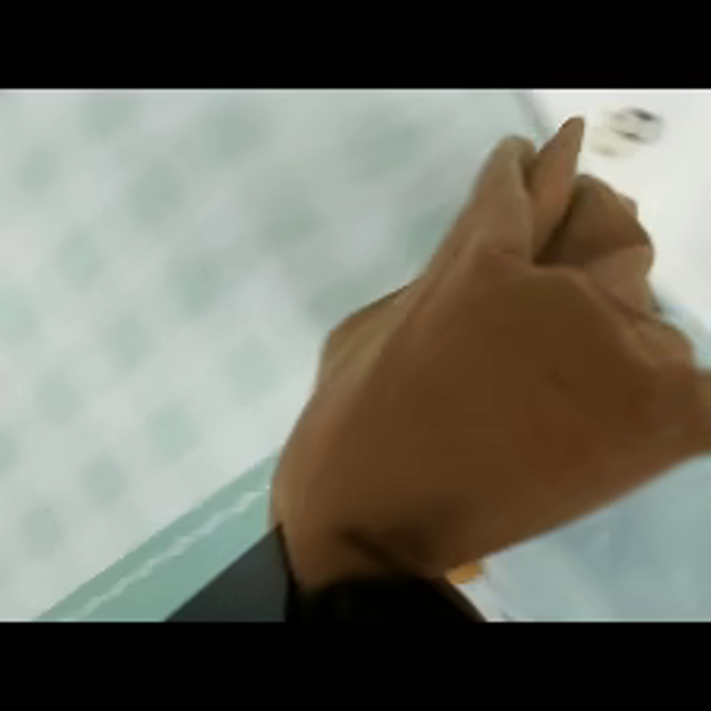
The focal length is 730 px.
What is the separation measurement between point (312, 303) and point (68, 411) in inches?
9.30

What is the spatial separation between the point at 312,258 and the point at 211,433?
0.16 meters

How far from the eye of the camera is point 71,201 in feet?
1.97

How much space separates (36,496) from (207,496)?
0.17 m

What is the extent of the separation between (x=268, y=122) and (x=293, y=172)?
1.65 inches

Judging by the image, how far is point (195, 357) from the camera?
22.64 inches

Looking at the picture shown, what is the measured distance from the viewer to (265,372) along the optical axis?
1.827 ft

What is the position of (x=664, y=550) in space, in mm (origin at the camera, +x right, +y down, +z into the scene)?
(232, 102, 477)

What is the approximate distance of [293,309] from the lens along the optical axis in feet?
1.78

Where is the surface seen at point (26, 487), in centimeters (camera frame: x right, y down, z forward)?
(-24.8, 8.1, 64.0)

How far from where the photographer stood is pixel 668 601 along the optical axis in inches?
18.88

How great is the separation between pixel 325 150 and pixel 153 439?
26.4 centimetres

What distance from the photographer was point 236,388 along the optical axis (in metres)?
0.57

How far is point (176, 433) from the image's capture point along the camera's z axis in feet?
1.93

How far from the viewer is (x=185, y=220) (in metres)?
0.56

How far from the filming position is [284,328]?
54.8 cm

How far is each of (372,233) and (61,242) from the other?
0.27 meters

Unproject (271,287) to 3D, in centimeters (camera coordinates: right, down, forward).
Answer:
(-2.8, -8.1, 54.8)
